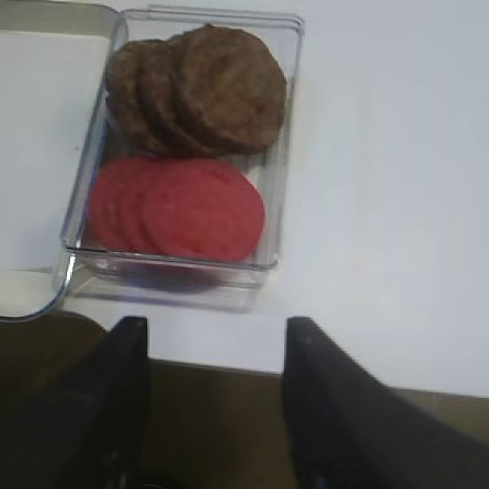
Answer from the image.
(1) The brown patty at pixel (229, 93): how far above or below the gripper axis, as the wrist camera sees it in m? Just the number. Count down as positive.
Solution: -0.038
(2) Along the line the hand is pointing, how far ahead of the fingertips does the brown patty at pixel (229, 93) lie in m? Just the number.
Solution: 0.269
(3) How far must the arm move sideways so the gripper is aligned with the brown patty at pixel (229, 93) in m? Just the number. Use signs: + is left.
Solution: -0.009
